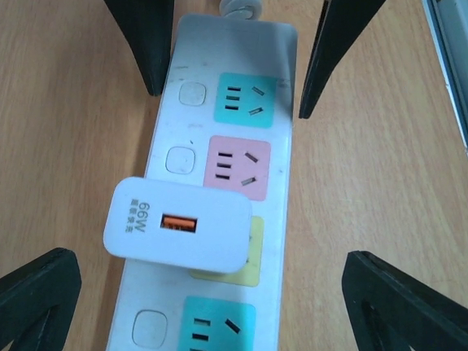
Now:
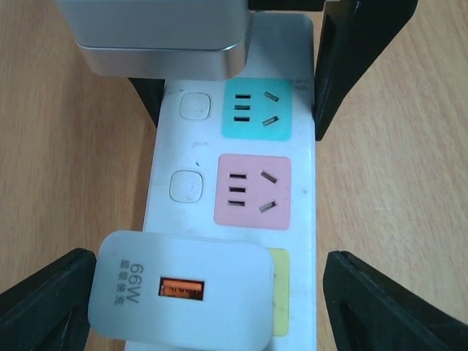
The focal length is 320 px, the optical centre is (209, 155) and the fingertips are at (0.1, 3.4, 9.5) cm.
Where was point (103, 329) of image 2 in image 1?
[115, 248]
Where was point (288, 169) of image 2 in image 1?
[268, 152]
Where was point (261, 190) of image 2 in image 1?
[244, 168]
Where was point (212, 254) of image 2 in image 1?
[205, 199]
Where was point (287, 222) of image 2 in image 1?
[264, 195]
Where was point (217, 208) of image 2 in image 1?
[206, 180]
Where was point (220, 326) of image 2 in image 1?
[207, 252]
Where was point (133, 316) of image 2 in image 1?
[139, 241]
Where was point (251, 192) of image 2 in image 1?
[235, 169]
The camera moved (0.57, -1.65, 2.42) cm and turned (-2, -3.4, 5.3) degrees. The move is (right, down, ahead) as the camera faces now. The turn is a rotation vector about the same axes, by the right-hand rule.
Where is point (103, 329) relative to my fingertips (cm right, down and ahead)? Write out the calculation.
Same point in image 1: (115, 248)
Lens distortion: small
With the camera's turn undone = (115, 248) rotated by (2, 3.4, -5.3) degrees = (144, 242)
Disparity in y = 242 - 329 = -87 px
Pixels from centre = 242 - 155 = 87 px
Depth = (focal length × move down - pixels from centre × move ahead) / disparity = (320 × (-1.65) - 87 × 2.42) / (-87) = (-528 - 210.54) / (-87) = -738.54 / (-87) = 8.5 cm
Right of the camera = (x - centre x) × depth / focal length = (103 - 209) × 8.5 / 320 = -2.8 cm
Down from the camera = (y - centre y) × depth / focal length = (329 - 155) × 8.5 / 320 = 4.6 cm
Offset = (right, down, depth) - fingertips = (-2.8, 4.6, 8.5) - (0.1, 3.4, 9.5) = (-2.9, 1.2, -1.0) cm
Would the fingertips close on that exact spot? maybe
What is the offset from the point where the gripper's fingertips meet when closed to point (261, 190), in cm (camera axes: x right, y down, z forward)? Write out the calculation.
Same point in image 1: (244, 168)
Lens distortion: small
With the camera's turn undone = (244, 168) rotated by (2, 3.4, -5.3) degrees = (264, 153)
Disparity in y = 153 - 190 = -37 px
Pixels from centre = 153 - 155 = -2 px
Depth = (focal length × move down - pixels from centre × move ahead) / disparity = (320 × (-1.65) - (-2) × 2.42) / (-37) = (-528 - (-4.84)) / (-37) = -523.16 / (-37) = 14.1 cm
Right of the camera = (x - centre x) × depth / focal length = (261 - 209) × 14.1 / 320 = 2.3 cm
Down from the camera = (y - centre y) × depth / focal length = (190 - 155) × 14.1 / 320 = 1.5 cm
Offset = (right, down, depth) - fingertips = (2.3, 1.5, 14.1) - (0.1, 3.4, 9.5) = (2.2, -1.9, 4.6) cm
Would the fingertips close on that exact spot? no
